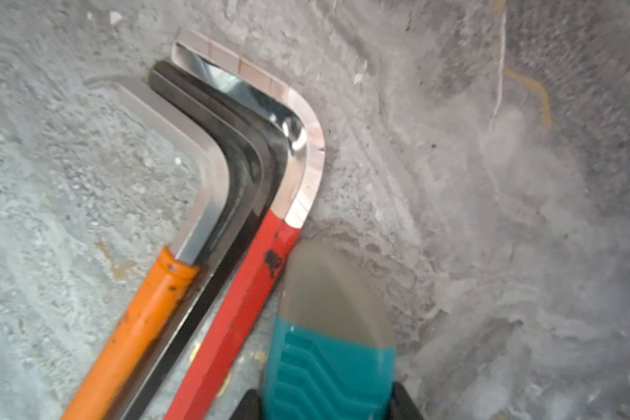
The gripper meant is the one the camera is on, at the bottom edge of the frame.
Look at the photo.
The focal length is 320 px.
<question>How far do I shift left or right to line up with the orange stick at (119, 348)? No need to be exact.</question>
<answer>0.06 meters left to line up with the orange stick at (119, 348).</answer>
